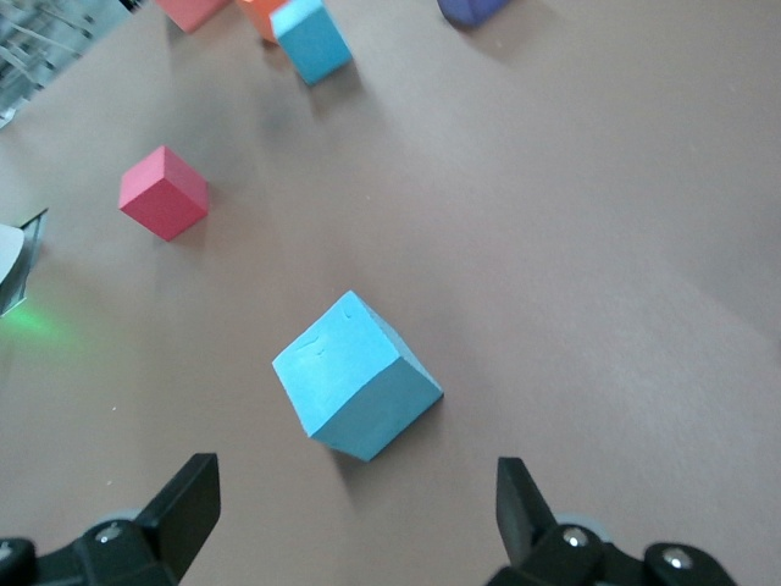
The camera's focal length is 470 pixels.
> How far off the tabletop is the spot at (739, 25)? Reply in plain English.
Measured up from the tabletop, the spot at (739, 25) is at 0.0 cm.
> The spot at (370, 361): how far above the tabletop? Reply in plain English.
Relative to the tabletop, the height of the spot at (370, 361) is 6.1 cm.
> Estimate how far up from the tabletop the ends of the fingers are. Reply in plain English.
The tool tip's height over the tabletop is 10.9 cm.
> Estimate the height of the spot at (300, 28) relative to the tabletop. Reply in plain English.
Relative to the tabletop, the height of the spot at (300, 28) is 5.8 cm.
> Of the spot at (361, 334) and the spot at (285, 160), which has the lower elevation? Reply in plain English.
Of the spot at (361, 334) and the spot at (285, 160), the spot at (285, 160) is lower.
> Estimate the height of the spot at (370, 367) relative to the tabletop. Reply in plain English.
Measured up from the tabletop, the spot at (370, 367) is at 6.1 cm.
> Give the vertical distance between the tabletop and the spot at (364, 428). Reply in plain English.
Relative to the tabletop, the height of the spot at (364, 428) is 3.2 cm.
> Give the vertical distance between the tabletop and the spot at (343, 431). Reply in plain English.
Measured up from the tabletop, the spot at (343, 431) is at 4.4 cm.
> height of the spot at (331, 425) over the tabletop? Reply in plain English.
Relative to the tabletop, the height of the spot at (331, 425) is 5.6 cm.
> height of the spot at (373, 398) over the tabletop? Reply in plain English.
Measured up from the tabletop, the spot at (373, 398) is at 4.7 cm.
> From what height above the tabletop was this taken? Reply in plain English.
The camera is 25.7 cm above the tabletop.
